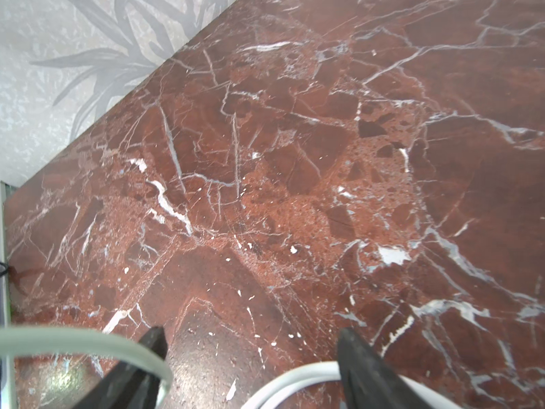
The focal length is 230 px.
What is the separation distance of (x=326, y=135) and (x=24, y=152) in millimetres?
608

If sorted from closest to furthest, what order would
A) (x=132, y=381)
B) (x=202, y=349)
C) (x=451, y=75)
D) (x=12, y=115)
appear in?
(x=132, y=381)
(x=202, y=349)
(x=451, y=75)
(x=12, y=115)

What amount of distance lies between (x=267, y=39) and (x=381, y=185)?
0.336 meters

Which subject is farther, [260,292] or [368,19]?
[368,19]

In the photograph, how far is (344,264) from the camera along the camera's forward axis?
0.198 metres

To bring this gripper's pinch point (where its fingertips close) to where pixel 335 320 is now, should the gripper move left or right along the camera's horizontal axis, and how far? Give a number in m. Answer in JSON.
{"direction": "right", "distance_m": 0.058}

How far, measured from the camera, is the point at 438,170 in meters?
0.220

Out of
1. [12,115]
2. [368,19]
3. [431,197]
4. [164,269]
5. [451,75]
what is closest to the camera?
[431,197]

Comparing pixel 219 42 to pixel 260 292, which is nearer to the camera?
pixel 260 292

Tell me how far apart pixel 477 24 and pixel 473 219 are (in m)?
0.243

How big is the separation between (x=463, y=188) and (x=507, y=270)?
0.208 feet

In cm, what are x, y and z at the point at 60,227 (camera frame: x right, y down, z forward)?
(-31.5, 3.2, 30.9)

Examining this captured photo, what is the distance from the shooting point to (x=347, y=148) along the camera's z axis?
0.255 meters

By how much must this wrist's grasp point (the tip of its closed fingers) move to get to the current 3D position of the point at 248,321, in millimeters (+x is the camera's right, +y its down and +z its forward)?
(-9, 41, 99)

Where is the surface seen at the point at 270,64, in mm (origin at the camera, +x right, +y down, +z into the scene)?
(-6, -209, 370)

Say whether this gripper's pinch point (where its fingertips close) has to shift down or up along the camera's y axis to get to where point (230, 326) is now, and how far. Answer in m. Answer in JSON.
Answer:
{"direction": "down", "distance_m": 0.046}

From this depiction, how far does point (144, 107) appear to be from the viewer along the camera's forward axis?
41.1 cm

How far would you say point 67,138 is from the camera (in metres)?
0.476

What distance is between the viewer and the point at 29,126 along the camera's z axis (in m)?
0.423

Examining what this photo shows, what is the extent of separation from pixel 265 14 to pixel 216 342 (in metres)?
0.534

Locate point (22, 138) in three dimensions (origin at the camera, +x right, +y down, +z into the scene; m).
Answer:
(-0.518, -0.128, 0.422)

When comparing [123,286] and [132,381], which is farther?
[123,286]

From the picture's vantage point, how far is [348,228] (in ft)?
0.697

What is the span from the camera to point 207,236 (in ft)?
0.794

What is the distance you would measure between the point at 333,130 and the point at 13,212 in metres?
0.542

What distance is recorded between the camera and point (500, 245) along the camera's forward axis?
182 millimetres

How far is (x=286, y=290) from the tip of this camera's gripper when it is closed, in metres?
0.108
